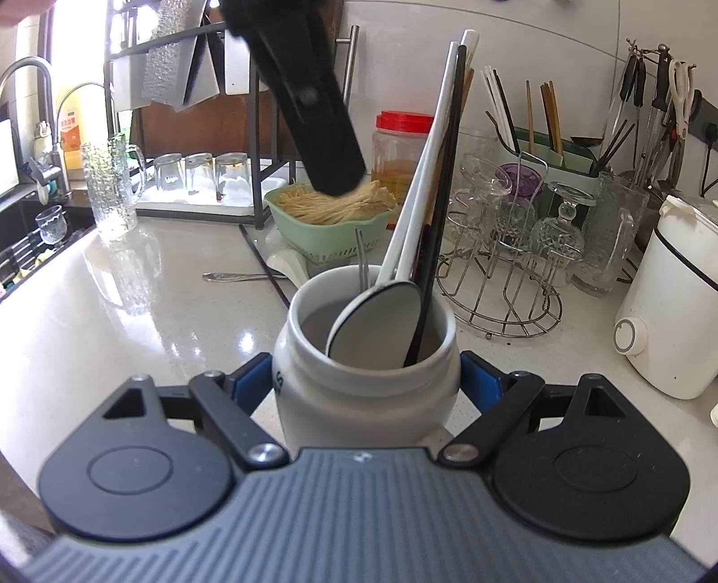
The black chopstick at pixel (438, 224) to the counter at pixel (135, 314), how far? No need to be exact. The distance separating the black chopstick at pixel (438, 224) and the counter at pixel (135, 314) is roughly 318 mm.
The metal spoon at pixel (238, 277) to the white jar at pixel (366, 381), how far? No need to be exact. The distance separating the metal spoon at pixel (238, 277) and the white jar at pixel (366, 381) is roughly 296 mm.
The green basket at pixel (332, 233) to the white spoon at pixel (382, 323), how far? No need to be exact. The distance separating the green basket at pixel (332, 233) and the white spoon at pixel (382, 323) is roughly 233 mm.
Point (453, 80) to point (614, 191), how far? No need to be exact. The distance separating point (453, 80) and point (614, 191) is roughly 325 mm.
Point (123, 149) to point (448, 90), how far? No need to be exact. The distance separating point (123, 149) and point (448, 90) is roughly 500 mm.
